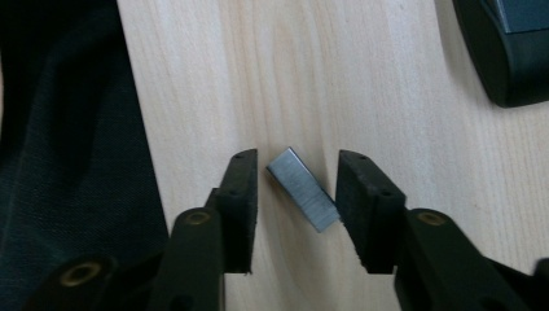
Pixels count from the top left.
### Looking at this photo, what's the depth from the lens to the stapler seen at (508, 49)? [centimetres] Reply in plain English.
Measured from the camera, the stapler seen at (508, 49) is 9.9 centimetres away.

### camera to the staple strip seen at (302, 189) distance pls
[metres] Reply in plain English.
The staple strip seen at (302, 189) appears at a camera distance of 0.110 metres.

